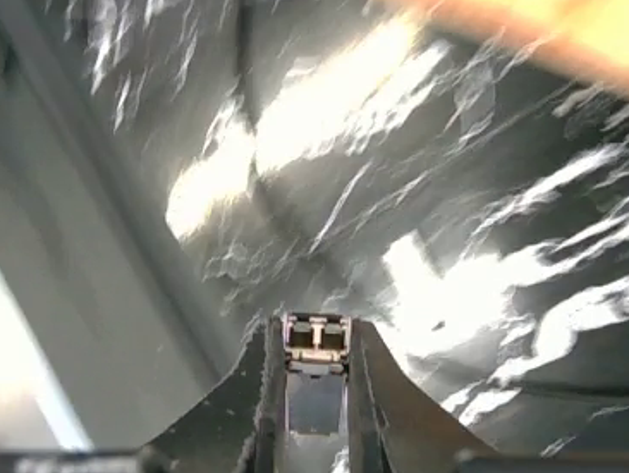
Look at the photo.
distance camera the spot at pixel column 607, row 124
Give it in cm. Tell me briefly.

Looks like 38.3 centimeters.

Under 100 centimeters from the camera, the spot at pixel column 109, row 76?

Yes

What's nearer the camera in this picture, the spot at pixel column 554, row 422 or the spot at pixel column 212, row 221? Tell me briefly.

The spot at pixel column 554, row 422.

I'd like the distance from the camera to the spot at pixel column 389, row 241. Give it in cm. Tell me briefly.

Maybe 42.7 centimeters.

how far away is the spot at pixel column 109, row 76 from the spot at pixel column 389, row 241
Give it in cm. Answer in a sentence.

They're about 23.7 centimeters apart.

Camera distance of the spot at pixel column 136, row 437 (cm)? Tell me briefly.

Roughly 48.9 centimeters.

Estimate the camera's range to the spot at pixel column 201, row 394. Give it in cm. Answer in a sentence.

It's about 47.2 centimeters away.

